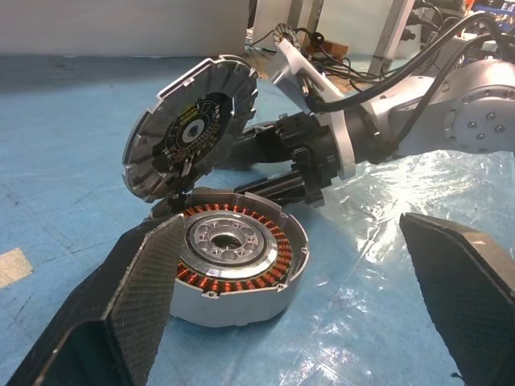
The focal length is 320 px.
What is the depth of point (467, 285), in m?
0.07
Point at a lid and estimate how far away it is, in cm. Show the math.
Location: (181, 137)
Edges: (128, 189), (250, 67)
Apparent span = sqrt((250 - 128)^2 + (189 - 67)^2) = 173 px
Real span: about 8.7 cm
Depth = focal length * real span / apparent span = 320 * 8.7 / 173 = 16.1 cm
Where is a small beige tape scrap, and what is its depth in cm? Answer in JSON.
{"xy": [14, 265], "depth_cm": 16.8}
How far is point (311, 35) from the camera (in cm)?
90.6
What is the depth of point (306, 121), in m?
0.25
